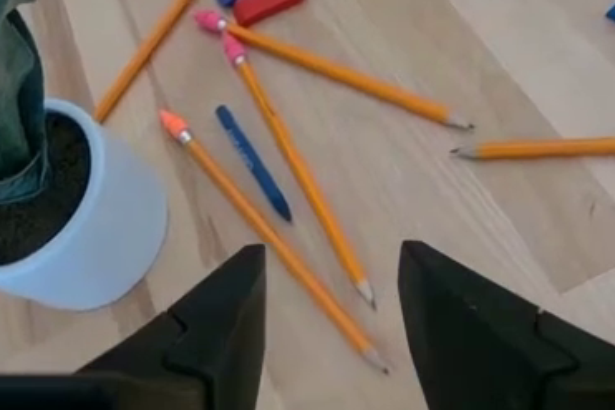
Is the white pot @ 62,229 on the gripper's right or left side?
left
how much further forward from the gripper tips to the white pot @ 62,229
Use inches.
5.2
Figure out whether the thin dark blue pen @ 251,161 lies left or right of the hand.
left
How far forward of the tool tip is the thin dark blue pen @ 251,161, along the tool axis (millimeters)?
197
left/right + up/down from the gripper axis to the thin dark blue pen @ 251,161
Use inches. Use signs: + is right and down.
-1.1, 1.9
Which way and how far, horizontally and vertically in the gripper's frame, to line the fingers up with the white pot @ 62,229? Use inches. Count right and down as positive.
-4.5, 2.3
